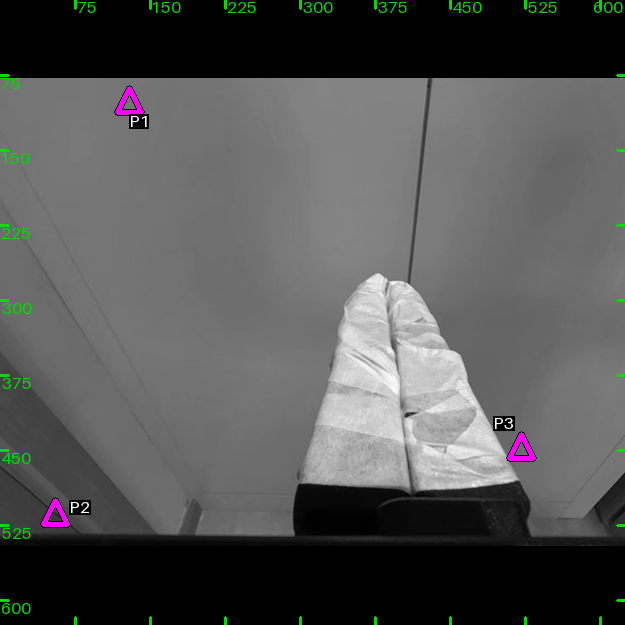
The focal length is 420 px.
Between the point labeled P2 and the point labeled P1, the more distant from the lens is the point labeled P2.
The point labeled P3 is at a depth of 96 cm.
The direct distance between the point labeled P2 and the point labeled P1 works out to 73 cm.
